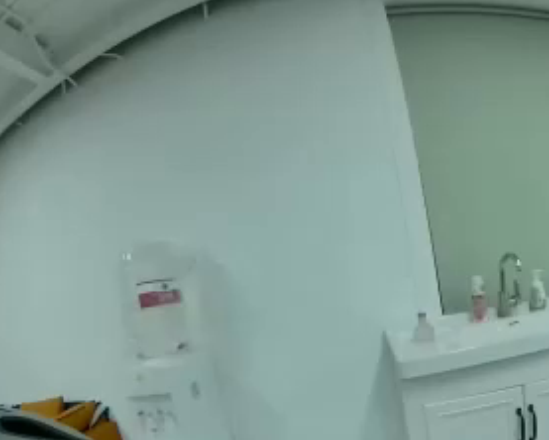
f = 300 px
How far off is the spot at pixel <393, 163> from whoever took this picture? Roughly 1.24 m.
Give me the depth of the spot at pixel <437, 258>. Approximately 1.21 m.
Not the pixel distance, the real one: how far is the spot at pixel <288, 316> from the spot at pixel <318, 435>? That's roughly 0.56 m.
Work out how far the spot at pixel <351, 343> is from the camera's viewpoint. Close to 1.15 m.
